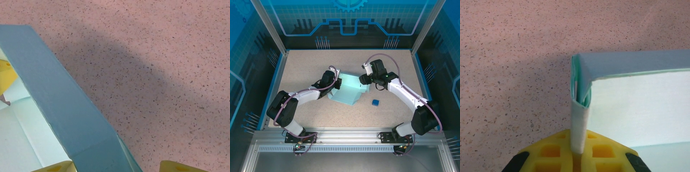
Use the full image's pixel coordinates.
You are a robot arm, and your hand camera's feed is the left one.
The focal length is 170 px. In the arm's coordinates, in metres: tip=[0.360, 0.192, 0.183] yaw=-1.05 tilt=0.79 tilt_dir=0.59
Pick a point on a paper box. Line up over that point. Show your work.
Paper box: pixel (62, 108)
Where the gripper would land: (118, 168)
Offset right in the image ≈ -0.036 m
Offset up in the image ≈ 0.037 m
Image right, in the arm's axes = (cos(yaw), sin(yaw)) = (cos(-1.05), sin(-1.05)) = (0.498, -0.867)
Image up, in the arm's axes = (-sin(yaw), cos(yaw)) = (0.867, 0.498)
Move = offset right × image right + offset up × image up = -0.036 × (0.498, -0.867) + 0.037 × (0.867, 0.498) = (0.014, 0.050) m
Target = tip + move = (0.360, 0.192) + (0.014, 0.050) = (0.374, 0.242) m
Length of the move = √(0.014² + 0.050²) = 0.052 m
Lined up before moving (within 0.02 m)? 0.052 ≥ 0.02, so no
